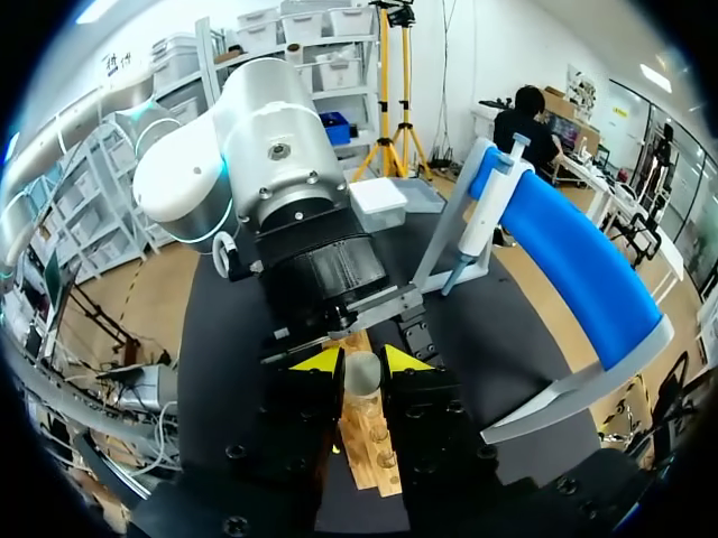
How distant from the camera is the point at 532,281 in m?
1.33

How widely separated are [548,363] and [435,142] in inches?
100.94

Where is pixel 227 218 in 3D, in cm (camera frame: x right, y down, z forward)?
(-16.3, -5.2, 24.6)

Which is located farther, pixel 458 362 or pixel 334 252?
pixel 458 362

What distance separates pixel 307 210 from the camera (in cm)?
16.1

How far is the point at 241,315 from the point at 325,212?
350 millimetres

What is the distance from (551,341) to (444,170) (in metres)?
2.42

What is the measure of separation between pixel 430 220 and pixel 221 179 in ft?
1.55

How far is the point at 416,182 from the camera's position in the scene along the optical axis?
630 mm

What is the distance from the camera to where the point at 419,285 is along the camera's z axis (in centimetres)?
40.3

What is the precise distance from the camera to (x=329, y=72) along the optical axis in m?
1.19

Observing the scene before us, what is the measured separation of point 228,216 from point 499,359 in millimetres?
442

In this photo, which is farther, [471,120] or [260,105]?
[471,120]

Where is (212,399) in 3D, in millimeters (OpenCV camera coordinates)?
(-252, 230, 286)

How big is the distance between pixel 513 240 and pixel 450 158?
1.36 metres

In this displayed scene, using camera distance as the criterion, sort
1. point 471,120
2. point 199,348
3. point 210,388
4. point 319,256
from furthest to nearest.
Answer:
point 471,120
point 199,348
point 210,388
point 319,256

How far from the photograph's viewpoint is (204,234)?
8.88 inches

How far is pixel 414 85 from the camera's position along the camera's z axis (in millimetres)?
1800

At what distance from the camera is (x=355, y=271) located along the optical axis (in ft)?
0.34

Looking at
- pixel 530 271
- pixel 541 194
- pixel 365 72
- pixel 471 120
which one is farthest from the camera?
pixel 471 120

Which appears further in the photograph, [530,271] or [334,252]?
[530,271]

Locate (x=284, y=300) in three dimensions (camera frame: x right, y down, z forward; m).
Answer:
(-0.036, 0.018, 0.104)

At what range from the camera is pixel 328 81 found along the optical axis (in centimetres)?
124.7
